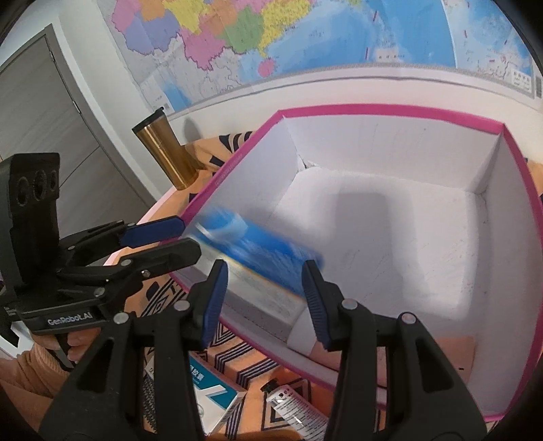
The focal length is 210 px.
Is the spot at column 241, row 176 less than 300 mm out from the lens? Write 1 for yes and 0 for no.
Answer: 1
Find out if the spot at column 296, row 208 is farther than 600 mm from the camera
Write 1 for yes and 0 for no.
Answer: 0
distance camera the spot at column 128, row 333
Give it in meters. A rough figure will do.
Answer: 0.06 m
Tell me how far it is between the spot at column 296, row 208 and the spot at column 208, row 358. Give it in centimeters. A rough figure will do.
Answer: 22 cm
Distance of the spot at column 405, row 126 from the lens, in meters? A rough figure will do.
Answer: 0.17 m
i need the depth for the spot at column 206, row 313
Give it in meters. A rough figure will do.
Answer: 0.07 m
